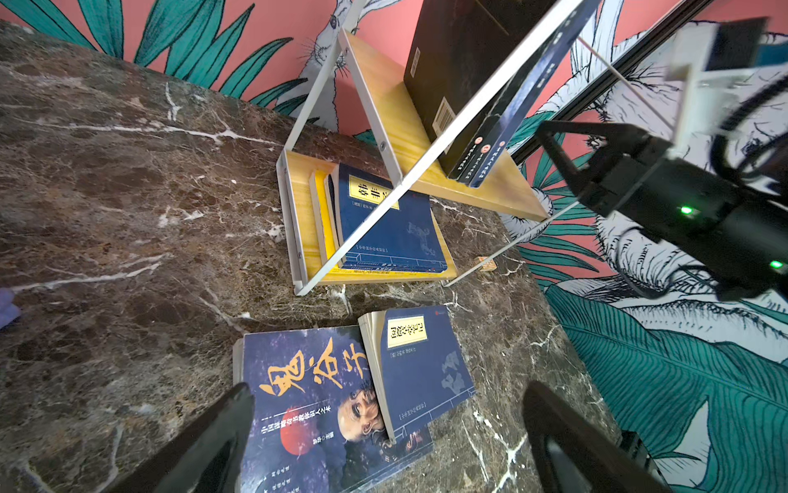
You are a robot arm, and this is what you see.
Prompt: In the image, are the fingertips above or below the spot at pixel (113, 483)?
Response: The fingertips appear above the spot at pixel (113, 483) in the image.

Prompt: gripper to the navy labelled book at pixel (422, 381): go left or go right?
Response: Hmm, right.

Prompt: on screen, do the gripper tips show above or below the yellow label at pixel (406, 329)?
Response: The gripper tips appear below the yellow label at pixel (406, 329) in the picture.

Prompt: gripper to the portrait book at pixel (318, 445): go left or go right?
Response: Hmm, left.

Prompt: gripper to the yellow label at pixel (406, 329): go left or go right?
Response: Hmm, right.

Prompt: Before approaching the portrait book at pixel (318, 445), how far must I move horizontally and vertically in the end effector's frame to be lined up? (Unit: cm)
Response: In the tool frame, pointing the fingers straight at the portrait book at pixel (318, 445) calls for a shift of 6.1 cm to the left and 19.1 cm down.

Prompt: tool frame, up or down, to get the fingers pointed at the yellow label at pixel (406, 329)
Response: In the end effector's frame, the vertical direction toward the yellow label at pixel (406, 329) is down.

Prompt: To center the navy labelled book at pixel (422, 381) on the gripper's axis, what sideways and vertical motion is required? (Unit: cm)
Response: You'd move 5.1 cm to the right and 22.6 cm down.

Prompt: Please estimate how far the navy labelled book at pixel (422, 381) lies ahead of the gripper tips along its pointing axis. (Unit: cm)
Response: 18.0 cm more.

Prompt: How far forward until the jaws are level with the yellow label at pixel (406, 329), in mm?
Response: Roughly 217 mm ahead of the tips.

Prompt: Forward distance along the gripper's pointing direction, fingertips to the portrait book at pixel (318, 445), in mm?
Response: 89 mm or so.

